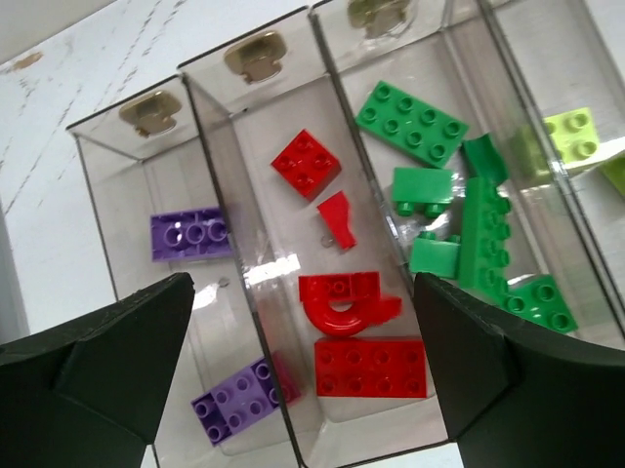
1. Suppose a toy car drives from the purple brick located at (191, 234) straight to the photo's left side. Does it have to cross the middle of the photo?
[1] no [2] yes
1
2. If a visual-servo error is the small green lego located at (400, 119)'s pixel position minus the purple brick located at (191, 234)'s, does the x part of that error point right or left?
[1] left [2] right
2
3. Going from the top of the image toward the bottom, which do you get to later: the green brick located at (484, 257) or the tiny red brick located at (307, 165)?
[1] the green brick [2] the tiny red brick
1
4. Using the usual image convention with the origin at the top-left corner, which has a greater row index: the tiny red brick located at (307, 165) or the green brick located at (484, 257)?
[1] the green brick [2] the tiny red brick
1
